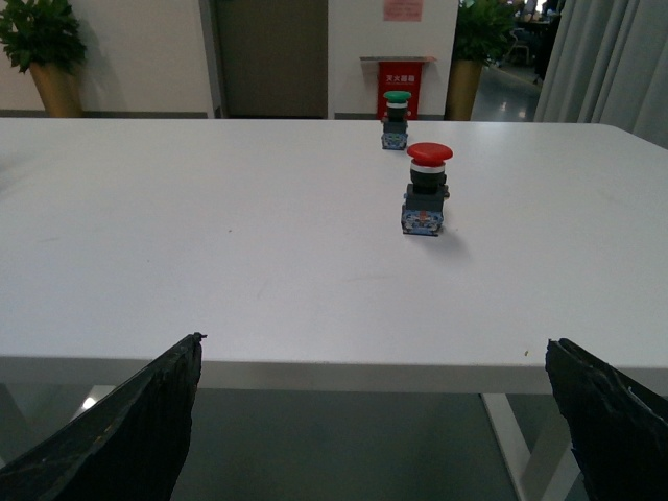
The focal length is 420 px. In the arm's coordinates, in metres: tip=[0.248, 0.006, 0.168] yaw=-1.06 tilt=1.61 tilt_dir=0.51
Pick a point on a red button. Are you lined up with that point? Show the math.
Red button: at (428, 188)
Spot straight below the gripper: below the picture
Offset right in the picture ≈ 0.068 m
Offset up in the picture ≈ 0.254 m
Picture right, in the arm's axes = (cos(yaw), sin(yaw)) = (cos(-1.06), sin(-1.06)) = (0.489, -0.872)
Picture up, in the arm's axes = (-sin(yaw), cos(yaw)) = (0.872, 0.489)
Move = offset right × picture right + offset up × picture up = 0.068 × (0.489, -0.872) + 0.254 × (0.872, 0.489) = (0.255, 0.065) m
New position = tip + move = (0.248, 0.006) + (0.255, 0.065) = (0.503, 0.071) m
Length of the move = √(0.255² + 0.065²) = 0.263 m
Lined up (within 0.02 m)? 0.263 ≥ 0.02, so no
